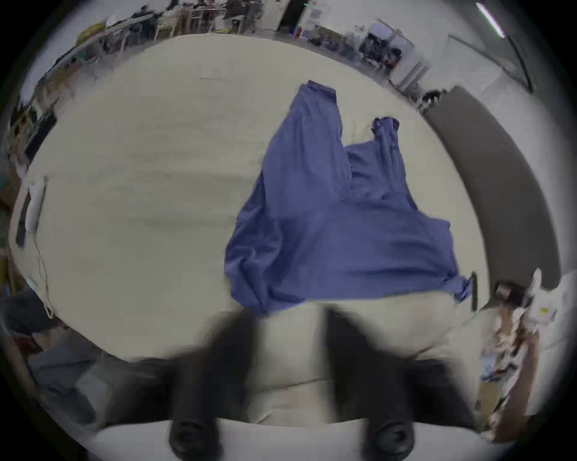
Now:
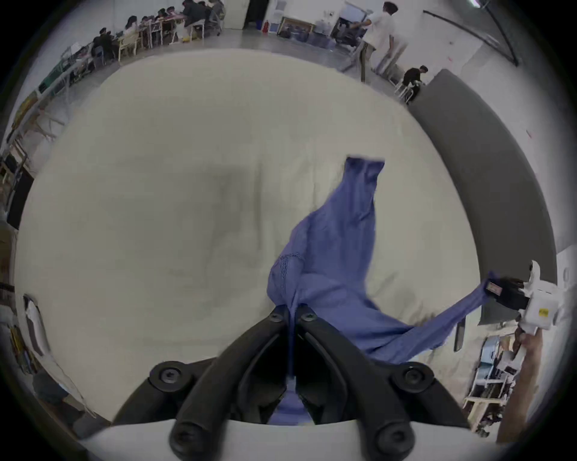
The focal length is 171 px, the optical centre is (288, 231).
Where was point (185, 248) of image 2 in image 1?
[255, 122]
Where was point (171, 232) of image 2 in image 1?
[243, 113]
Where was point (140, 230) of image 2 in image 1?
[213, 108]
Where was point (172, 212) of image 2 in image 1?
[245, 104]
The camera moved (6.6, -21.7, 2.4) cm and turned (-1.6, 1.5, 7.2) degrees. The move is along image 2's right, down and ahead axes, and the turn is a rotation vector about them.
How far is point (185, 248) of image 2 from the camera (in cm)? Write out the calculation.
Match in image 1: (255, 122)
Lens distortion: too large to triangulate
Depth by eye ≈ 22.9 cm
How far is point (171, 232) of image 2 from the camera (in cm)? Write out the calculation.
Match in image 1: (243, 113)
Lens distortion: too large to triangulate
Depth by eye ≈ 22.9 cm
